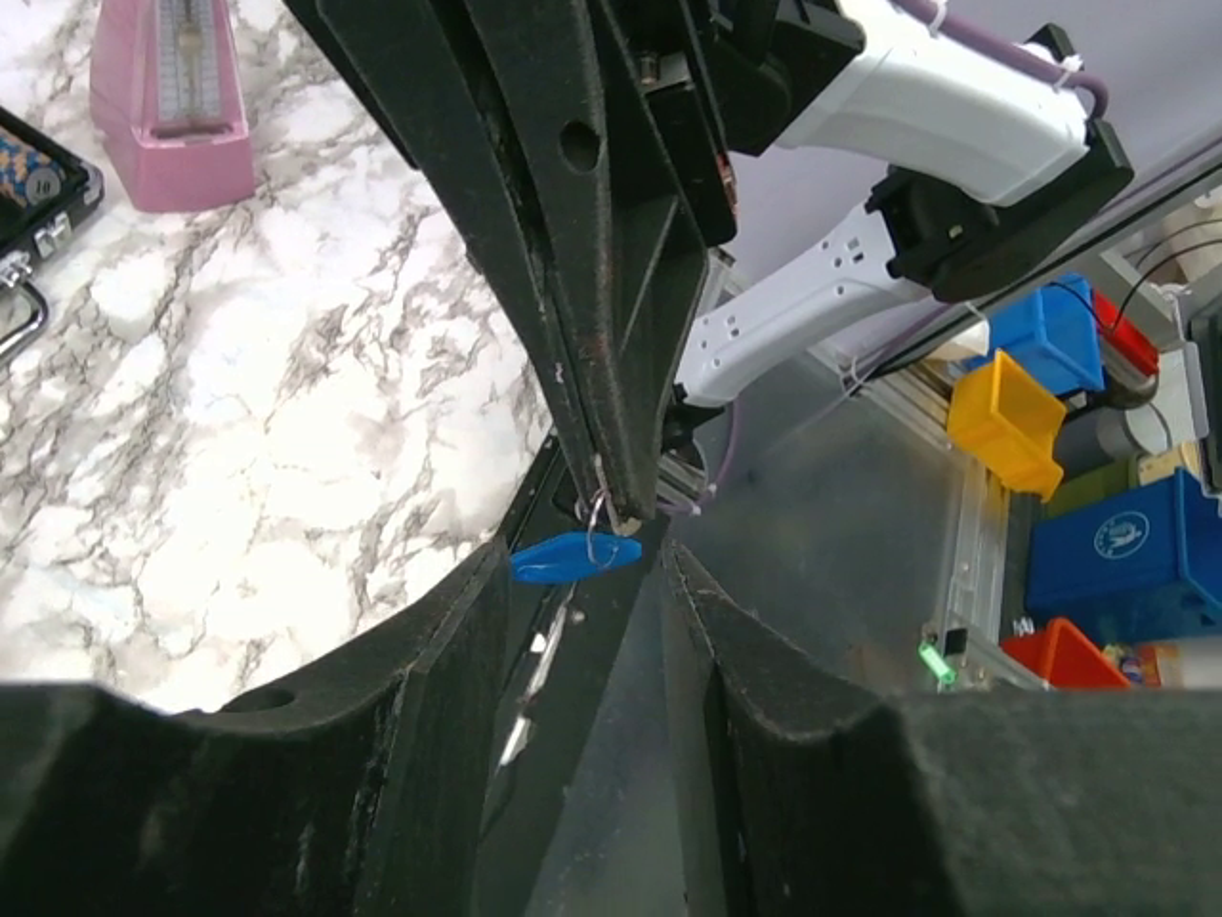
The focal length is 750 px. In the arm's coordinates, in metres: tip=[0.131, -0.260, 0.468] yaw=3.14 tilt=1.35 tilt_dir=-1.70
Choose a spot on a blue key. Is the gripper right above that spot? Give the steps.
Blue key: pixel (573, 556)
Spot straight below the gripper: (292, 744)
Gap right in the image ~ 0.012 m
Gap up in the image ~ 0.011 m
Image right, in the arm's axes = (cos(yaw), sin(yaw)) = (cos(3.14), sin(3.14)) = (-1.000, 0.002)
Image up, in the arm's axes = (-sin(yaw), cos(yaw)) = (-0.002, -1.000)
Move = gap right * image right + gap up * image up = 0.012 * (-1.000, 0.002) + 0.011 * (-0.002, -1.000) = (-0.012, -0.011) m
Target = tip + move = (0.131, -0.260) + (-0.012, -0.011) = (0.119, -0.271) m
Distance to move = sqrt((-0.012)**2 + (-0.011)**2) = 0.016 m
Lined up (within 0.02 m)? 0.016 < 0.02, so yes
